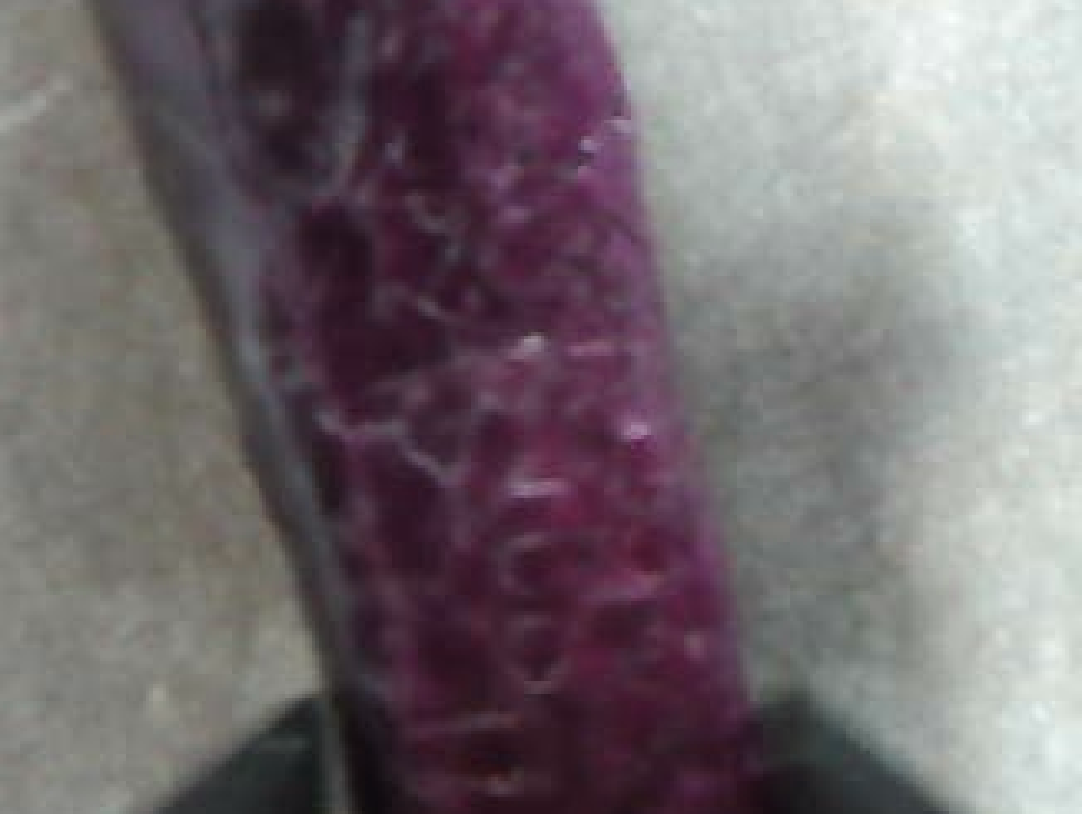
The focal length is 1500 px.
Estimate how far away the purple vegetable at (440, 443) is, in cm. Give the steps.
True span ~ 3.3 cm
Edge pixels: (269, 499), (670, 368)
Span in the image = sqrt((670 - 269)**2 + (499 - 368)**2) = 422 px
Distance = focal length * true span / span in the image = 1500 * 3.3 / 422 = 11.7 cm
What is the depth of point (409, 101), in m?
0.108
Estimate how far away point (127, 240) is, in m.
0.154
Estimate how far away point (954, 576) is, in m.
0.160
